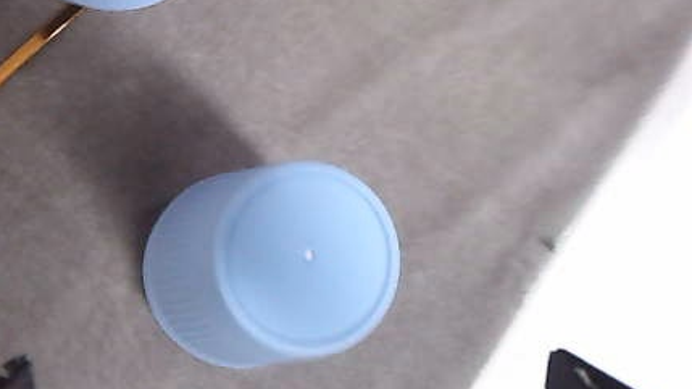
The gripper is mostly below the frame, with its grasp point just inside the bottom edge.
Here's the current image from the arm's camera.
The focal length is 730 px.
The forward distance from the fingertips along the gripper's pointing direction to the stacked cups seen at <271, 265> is 85 millimetres.
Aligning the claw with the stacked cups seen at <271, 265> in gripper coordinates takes 7 millimetres left and 20 millimetres down.
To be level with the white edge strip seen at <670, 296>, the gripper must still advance 247 millimetres.
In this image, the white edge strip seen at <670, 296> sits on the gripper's right.
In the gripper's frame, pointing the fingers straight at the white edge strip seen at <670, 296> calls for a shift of 201 millimetres right and 116 millimetres down.
